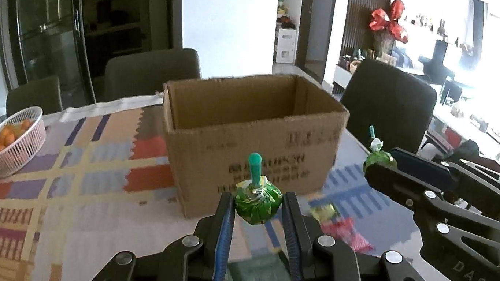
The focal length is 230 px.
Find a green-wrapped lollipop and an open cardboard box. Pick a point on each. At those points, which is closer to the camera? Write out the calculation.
Green-wrapped lollipop: pixel (258, 204), depth ~ 10.9 cm
Open cardboard box: pixel (253, 142), depth ~ 24.8 cm
Comparison: 10.9 < 24.8
Closer: green-wrapped lollipop
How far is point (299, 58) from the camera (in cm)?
350.8
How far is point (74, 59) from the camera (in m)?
1.114
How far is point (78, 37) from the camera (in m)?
1.025
